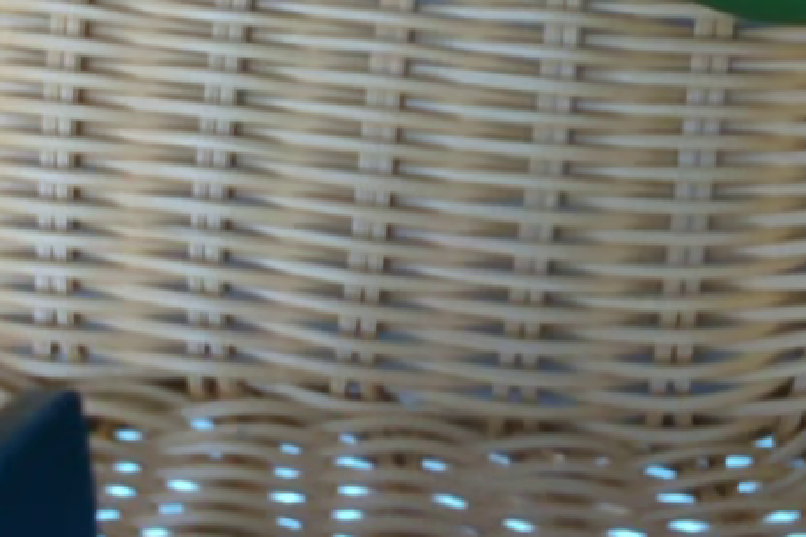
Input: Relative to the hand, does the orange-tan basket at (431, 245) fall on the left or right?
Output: left
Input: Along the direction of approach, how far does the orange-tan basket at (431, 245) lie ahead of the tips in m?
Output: 0.068 meters
